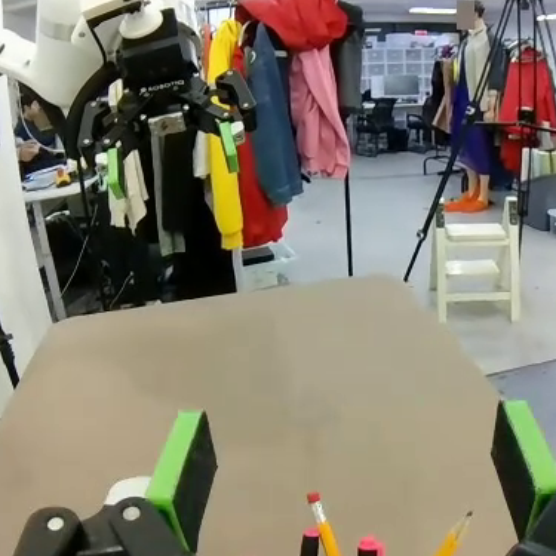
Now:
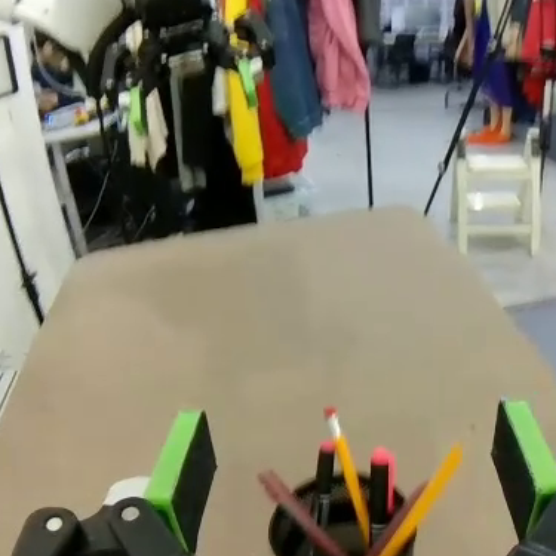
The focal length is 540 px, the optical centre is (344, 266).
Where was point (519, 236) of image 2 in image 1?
[499, 303]
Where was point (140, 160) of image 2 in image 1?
[119, 223]
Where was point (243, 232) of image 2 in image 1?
[223, 299]
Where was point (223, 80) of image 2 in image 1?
[204, 143]
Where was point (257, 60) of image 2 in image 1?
[238, 123]
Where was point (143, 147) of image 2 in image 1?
[123, 210]
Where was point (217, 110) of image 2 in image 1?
[198, 173]
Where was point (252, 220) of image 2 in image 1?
[232, 288]
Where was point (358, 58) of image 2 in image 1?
[338, 125]
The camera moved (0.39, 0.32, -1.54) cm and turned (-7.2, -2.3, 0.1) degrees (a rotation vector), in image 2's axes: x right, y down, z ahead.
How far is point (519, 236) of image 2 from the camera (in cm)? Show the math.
Match in image 1: (499, 303)
Lens distortion: too large to triangulate
Depth by eye ≈ 290.7 cm
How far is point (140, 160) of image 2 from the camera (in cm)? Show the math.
Match in image 1: (119, 223)
Lens distortion: too large to triangulate
Depth by eye ≈ 181.2 cm
